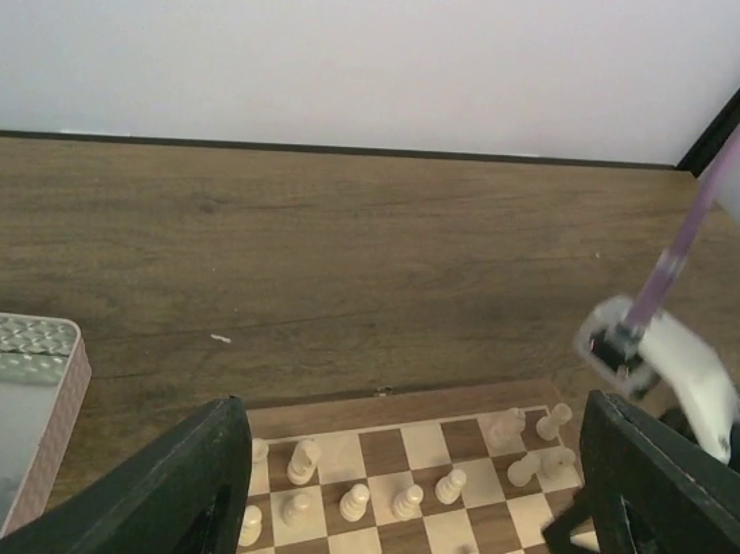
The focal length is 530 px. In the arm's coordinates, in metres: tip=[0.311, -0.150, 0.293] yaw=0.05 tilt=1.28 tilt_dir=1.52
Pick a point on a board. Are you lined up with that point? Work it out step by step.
Board: pixel (395, 442)
Going straight down, the gripper lands: below the picture
Gap right in the picture ≈ 0.063 m
Gap up in the picture ≈ 0.125 m
Picture right, in the arm's axes = (cos(yaw), sin(yaw)) = (cos(0.05), sin(0.05)) = (0.999, 0.050)
Picture up, in the arm's axes = (-sin(yaw), cos(yaw)) = (-0.050, 0.999)
Move = gap right × picture right + gap up × picture up = 0.063 × (0.999, 0.050) + 0.125 × (-0.050, 0.999) = (0.057, 0.128) m
Goal = tip + move = (0.311, -0.150) + (0.057, 0.128) = (0.368, -0.022) m
Distance to move = √(0.057² + 0.128²) = 0.140 m
Lined up (within 0.02 m)? 0.140 ≥ 0.02, so no
